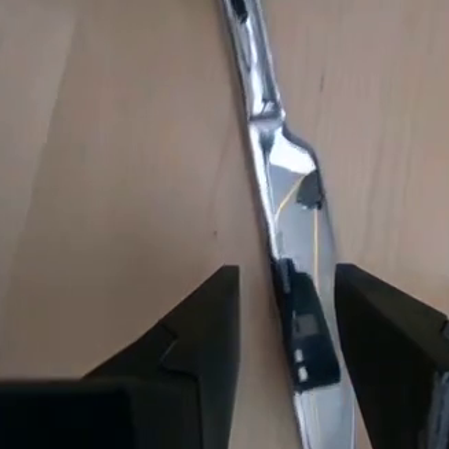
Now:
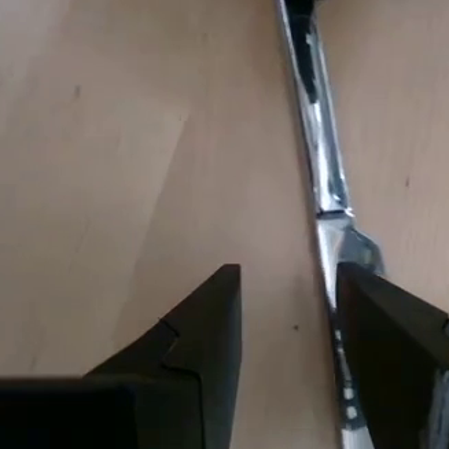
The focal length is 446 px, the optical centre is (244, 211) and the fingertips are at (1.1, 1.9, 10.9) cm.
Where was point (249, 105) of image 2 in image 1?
[152, 6]
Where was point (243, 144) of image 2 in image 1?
[148, 51]
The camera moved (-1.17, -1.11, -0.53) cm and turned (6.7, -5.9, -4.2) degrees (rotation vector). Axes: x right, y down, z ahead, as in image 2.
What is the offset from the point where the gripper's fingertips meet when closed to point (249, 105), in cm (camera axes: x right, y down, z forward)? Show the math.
Same point in image 1: (152, 6)
Lens distortion: small
With the camera's turn undone = (152, 6) rotated by (-6.7, 5.9, 4.2) degrees = (215, 64)
Parallax in y = 64 − 105 = -41 px
Pixels from centre = 64 − 211 = -147 px
Depth = (focal length × move down − pixels from centre × move ahead) / parallax = (446 × (-1.11) − (-147) × (-0.53)) / (-41) = (-495.06 − 77.91) / (-41) = -572.97 / (-41) = 14.0 cm
Right of the camera = (x − centre x) × depth / focal length = (249 − 244) × 14.0 / 446 = 0.2 cm
Down from the camera = (y − centre y) × depth / focal length = (105 − 211) × 14.0 / 446 = -3.3 cm
From the fingertips = (right, down, depth) − fingertips = (0.2, -3.3, 14.0) − (1.1, 1.9, 10.9) = (-0.9, -5.2, 3.1) cm
Is that point where the fingertips would close? no
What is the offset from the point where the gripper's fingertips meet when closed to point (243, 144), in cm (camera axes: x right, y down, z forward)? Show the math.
Same point in image 1: (148, 51)
Lens distortion: small
With the camera's turn undone = (148, 51) rotated by (-6.7, 5.9, 4.2) degrees = (207, 105)
Parallax in y = 105 − 144 = -39 px
Pixels from centre = 105 − 211 = -106 px
Depth = (focal length × move down − pixels from centre × move ahead) / parallax = (446 × (-1.11) − (-106) × (-0.53)) / (-39) = (-495.06 − 56.18) / (-39) = -551.24 / (-39) = 14.1 cm
Right of the camera = (x − centre x) × depth / focal length = (243 − 244) × 14.1 / 446 = 0.0 cm
Down from the camera = (y − centre y) × depth / focal length = (144 − 211) × 14.1 / 446 = -2.1 cm
From the fingertips = (right, down, depth) − fingertips = (0.0, -2.1, 14.1) − (1.1, 1.9, 10.9) = (-1.1, -4.0, 3.2) cm
Is that point where the fingertips would close? no
